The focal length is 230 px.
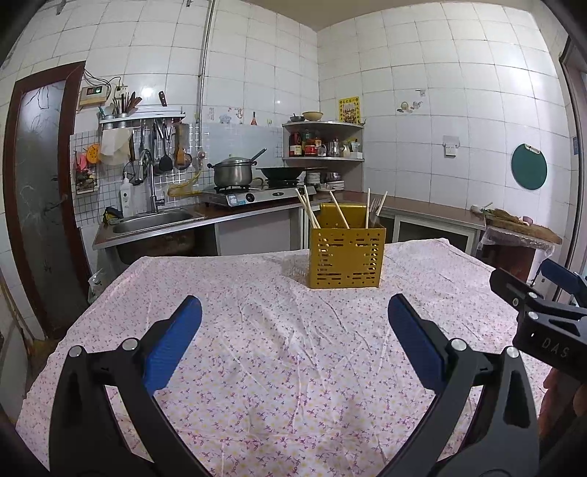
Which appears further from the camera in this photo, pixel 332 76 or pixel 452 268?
pixel 332 76

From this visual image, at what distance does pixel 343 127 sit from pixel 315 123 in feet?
0.943

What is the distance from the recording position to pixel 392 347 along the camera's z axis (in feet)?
0.921

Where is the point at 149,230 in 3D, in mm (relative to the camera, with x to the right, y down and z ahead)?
(-636, -17, 861)

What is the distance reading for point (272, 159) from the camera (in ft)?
6.329

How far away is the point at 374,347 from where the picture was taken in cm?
28.7

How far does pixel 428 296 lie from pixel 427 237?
0.970 metres

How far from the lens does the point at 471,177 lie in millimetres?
1299

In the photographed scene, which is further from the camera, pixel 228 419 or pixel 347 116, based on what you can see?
pixel 347 116

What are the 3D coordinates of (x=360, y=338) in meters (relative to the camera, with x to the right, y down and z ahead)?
(0.102, 0.159, 0.308)

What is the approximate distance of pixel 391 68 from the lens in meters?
1.499

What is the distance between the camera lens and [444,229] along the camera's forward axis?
42.42 inches

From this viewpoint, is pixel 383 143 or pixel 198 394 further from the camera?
pixel 383 143

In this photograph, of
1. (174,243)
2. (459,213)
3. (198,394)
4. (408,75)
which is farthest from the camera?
(408,75)

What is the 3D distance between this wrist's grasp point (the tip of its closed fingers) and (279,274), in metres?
0.391

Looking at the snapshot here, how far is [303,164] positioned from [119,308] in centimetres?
201.4

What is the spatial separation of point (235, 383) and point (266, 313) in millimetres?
155

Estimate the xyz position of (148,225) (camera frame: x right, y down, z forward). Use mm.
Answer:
(-737, -44, 991)

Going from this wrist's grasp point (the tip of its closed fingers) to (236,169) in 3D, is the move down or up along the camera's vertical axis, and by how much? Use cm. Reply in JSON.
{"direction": "up", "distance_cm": 41.9}

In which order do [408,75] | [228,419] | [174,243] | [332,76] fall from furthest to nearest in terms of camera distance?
[332,76], [408,75], [174,243], [228,419]

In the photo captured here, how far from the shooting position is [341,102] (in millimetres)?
1979

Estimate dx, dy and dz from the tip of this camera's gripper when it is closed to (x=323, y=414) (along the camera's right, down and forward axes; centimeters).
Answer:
(3.3, 16.1, 5.7)

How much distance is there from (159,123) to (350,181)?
68.63 inches

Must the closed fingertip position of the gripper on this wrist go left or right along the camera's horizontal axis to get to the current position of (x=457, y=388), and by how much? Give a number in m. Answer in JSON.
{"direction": "right", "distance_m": 0.050}

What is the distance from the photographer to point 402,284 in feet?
1.496

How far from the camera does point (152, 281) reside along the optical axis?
44.7 centimetres
